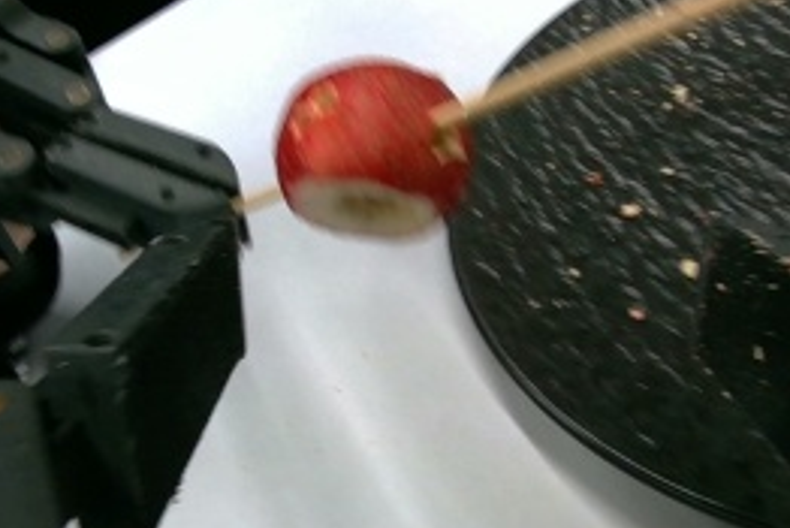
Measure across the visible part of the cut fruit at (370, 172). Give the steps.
Real size ≈ 3.3 cm
Endpoints: (362, 234), (387, 58)
Size in pixels = √((387 − 362)² + (234 − 58)²) = 178 px
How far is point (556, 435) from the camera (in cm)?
16.1
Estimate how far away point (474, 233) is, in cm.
18.7
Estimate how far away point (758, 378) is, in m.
0.088
